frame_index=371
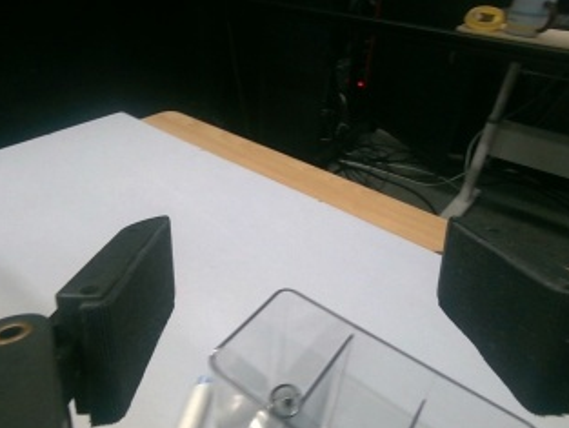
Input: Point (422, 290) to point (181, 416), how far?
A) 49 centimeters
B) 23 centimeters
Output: B) 23 centimeters
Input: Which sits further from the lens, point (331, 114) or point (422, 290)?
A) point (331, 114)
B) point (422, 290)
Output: A) point (331, 114)
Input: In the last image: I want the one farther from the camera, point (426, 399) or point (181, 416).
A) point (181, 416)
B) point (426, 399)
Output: A) point (181, 416)
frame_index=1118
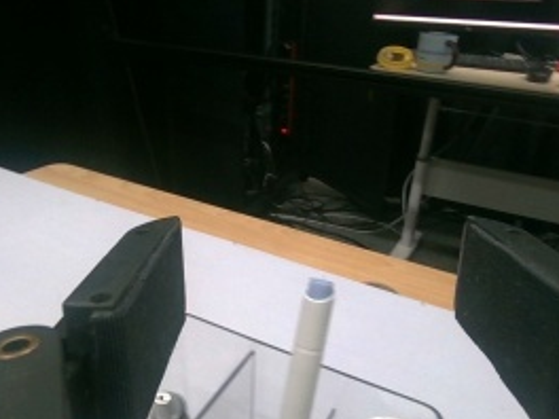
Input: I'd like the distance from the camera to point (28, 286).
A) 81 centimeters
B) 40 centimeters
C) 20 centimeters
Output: B) 40 centimeters
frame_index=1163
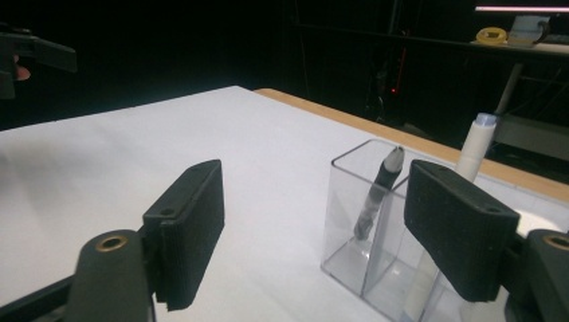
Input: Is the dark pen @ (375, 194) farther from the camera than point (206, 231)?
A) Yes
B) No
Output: A) Yes
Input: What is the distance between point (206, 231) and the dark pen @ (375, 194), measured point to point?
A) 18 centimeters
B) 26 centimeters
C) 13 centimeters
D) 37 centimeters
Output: C) 13 centimeters
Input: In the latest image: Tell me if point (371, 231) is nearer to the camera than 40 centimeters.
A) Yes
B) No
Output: A) Yes
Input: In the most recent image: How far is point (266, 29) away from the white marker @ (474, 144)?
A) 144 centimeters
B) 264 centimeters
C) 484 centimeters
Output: A) 144 centimeters
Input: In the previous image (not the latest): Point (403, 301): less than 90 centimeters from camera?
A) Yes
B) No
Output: A) Yes
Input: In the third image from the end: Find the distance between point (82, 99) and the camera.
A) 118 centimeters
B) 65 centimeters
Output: A) 118 centimeters
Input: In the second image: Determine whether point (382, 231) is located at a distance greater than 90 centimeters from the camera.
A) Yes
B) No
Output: A) Yes
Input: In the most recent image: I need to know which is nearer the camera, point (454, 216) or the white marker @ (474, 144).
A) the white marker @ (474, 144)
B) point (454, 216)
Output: B) point (454, 216)
